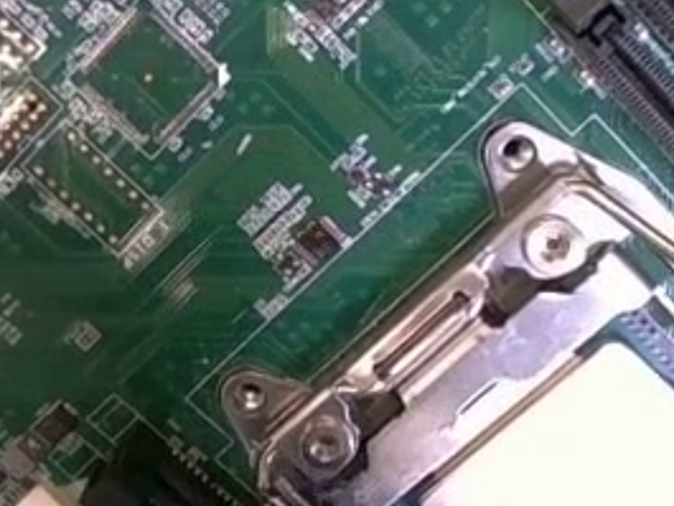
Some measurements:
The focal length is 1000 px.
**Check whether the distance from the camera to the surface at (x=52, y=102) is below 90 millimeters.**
No

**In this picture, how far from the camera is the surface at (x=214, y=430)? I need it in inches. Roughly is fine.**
Estimated at 6 inches.

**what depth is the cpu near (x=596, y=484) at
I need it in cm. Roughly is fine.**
Roughly 16 centimeters.

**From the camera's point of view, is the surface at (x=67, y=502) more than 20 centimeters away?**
No

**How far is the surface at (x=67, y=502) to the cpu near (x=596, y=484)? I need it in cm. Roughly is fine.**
8 centimeters

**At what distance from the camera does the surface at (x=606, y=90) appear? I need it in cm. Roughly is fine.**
About 15 centimeters from the camera.

